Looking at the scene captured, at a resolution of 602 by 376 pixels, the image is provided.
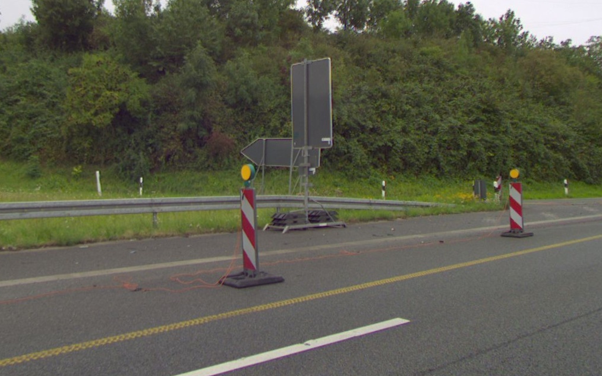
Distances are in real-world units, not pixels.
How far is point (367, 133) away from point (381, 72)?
1071 centimetres

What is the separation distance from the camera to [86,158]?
32149 millimetres

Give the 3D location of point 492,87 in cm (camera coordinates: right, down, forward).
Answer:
(1452, -758, 4897)

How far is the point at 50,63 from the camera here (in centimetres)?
3870

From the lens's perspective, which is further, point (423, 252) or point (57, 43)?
point (57, 43)

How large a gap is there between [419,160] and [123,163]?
17.3 m

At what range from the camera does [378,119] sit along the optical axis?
3756cm

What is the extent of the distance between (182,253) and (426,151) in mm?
29476

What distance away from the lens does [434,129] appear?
38725 millimetres

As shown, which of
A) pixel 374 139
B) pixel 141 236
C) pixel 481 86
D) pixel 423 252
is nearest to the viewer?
pixel 423 252

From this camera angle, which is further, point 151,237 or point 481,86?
point 481,86

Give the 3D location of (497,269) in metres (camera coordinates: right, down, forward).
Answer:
(2.81, 1.14, 9.43)

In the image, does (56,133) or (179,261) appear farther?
(56,133)

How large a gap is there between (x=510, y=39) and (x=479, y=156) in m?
36.5

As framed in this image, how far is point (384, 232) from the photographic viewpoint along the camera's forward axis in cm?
1377

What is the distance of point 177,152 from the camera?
32.8 metres

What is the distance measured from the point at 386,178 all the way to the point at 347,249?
81.8ft

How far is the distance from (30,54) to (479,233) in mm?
38336

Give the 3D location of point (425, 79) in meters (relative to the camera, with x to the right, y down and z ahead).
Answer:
(8.98, -7.76, 45.91)

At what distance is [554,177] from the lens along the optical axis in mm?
44248

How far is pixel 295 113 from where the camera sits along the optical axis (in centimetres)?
1477

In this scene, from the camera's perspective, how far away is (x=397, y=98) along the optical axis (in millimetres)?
39509

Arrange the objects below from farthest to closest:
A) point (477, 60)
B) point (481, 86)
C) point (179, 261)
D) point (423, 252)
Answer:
1. point (477, 60)
2. point (481, 86)
3. point (423, 252)
4. point (179, 261)
